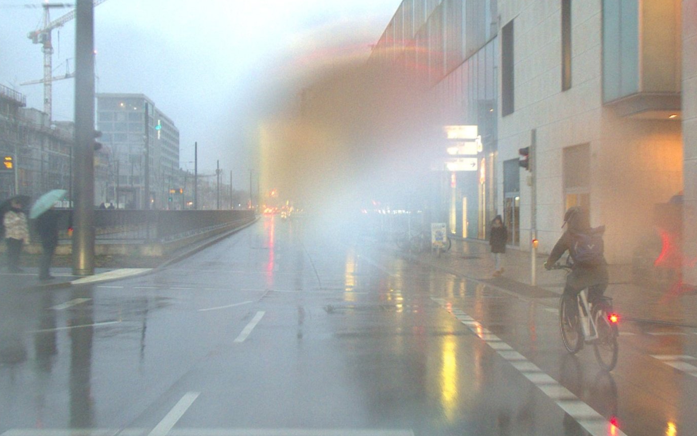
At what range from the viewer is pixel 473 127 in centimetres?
2992

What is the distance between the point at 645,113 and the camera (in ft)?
76.2

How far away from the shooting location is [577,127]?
26.1 meters

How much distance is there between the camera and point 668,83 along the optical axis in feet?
69.2

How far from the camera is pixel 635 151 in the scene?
24184 millimetres

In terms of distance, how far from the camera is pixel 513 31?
32.9 meters

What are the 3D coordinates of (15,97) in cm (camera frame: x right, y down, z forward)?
(-1367, -473, 3382)

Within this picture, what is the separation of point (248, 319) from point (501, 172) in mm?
24841

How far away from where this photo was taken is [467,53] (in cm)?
4237

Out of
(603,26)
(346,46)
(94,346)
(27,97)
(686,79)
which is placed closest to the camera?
(94,346)

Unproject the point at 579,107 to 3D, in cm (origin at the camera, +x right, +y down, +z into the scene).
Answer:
(743, -338, 2604)

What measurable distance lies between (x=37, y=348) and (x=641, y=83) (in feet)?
53.1

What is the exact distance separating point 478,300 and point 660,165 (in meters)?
8.53

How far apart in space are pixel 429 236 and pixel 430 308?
2524 mm

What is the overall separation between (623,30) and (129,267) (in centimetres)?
1509

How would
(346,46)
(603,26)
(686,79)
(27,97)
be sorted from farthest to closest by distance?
1. (27,97)
2. (346,46)
3. (603,26)
4. (686,79)

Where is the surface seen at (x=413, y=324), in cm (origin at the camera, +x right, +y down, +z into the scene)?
(277, 430, 3467)

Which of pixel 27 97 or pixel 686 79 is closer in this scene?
pixel 686 79

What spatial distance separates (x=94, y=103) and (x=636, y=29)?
14.2 meters

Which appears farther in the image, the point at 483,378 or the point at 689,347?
the point at 483,378

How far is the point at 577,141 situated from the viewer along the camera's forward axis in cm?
2613

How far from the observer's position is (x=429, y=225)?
30.1 m

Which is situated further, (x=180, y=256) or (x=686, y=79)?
(x=180, y=256)
